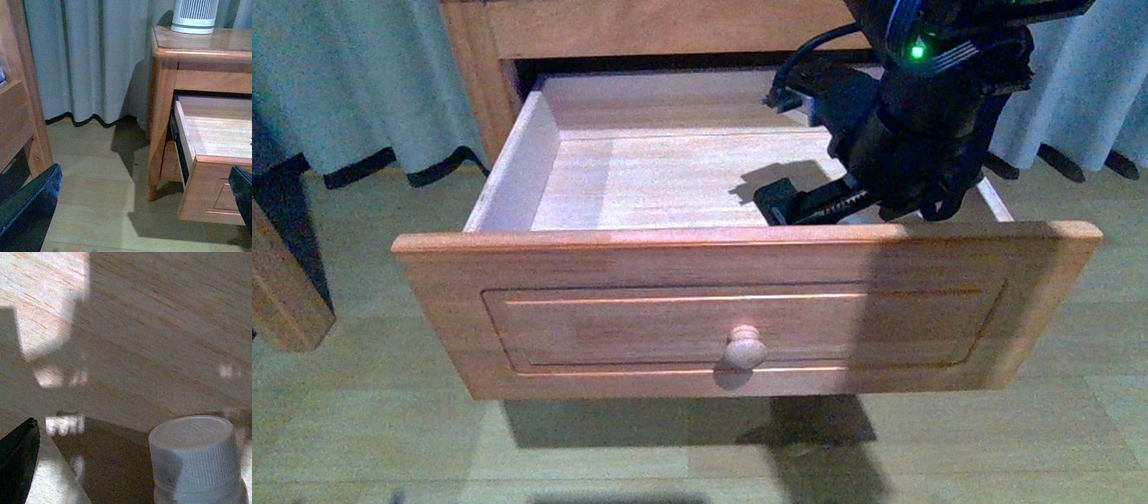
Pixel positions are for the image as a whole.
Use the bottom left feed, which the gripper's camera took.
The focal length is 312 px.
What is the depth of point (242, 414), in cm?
11.8
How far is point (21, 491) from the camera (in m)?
0.089
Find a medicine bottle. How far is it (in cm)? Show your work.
Location: (193, 454)
Edge pixels: (155, 486), (242, 478)
Span in pixels = sqrt((242 - 155)^2 + (486 - 478)^2) = 87 px
True span: about 2.8 cm
Depth = focal length * true span / span in pixels = 312 * 2.8 / 87 = 10.0 cm
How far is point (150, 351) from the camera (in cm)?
11.3
